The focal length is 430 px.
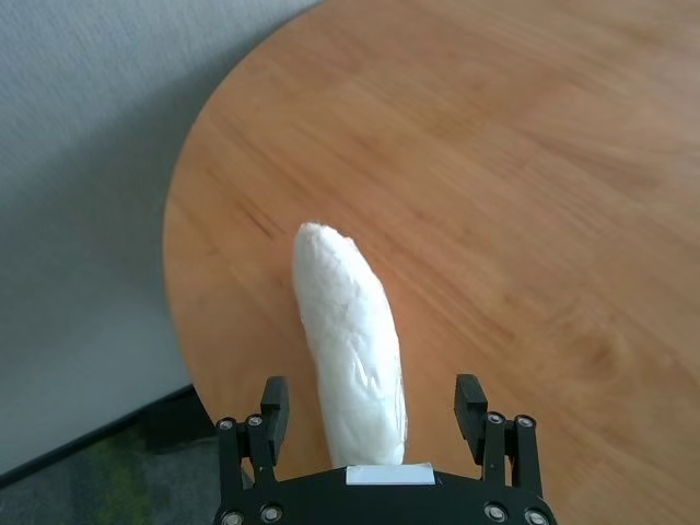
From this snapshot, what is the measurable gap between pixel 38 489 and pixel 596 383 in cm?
111.8

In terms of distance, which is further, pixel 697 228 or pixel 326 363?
pixel 697 228

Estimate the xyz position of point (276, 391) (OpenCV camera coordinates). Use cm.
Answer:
(-2.6, 4.7, 16.1)

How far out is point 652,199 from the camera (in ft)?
0.918

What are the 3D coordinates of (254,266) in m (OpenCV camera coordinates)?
(-0.059, 0.000, 0.278)

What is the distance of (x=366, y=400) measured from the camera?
0.184 metres

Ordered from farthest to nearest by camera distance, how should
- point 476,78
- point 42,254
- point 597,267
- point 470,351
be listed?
point 42,254 → point 476,78 → point 597,267 → point 470,351

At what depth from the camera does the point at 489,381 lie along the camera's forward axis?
0.748 feet

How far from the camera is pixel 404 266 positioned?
269 millimetres

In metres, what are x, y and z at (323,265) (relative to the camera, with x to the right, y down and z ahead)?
(-0.011, -0.001, 0.215)

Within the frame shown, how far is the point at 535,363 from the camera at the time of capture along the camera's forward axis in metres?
0.231

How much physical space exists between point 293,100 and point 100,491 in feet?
3.088

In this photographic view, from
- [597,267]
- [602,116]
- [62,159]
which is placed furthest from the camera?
[62,159]

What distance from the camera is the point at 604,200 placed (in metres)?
0.282

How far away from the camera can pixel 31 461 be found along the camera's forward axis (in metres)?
0.873

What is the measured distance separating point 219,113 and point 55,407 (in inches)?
27.25

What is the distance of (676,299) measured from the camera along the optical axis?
24.3 centimetres

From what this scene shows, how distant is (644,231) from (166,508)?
3.177 feet

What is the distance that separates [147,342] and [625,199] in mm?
729

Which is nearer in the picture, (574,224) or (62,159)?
(574,224)

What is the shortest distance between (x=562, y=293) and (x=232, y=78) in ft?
1.065

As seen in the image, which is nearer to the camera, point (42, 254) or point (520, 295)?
point (520, 295)

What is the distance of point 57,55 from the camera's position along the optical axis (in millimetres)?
376
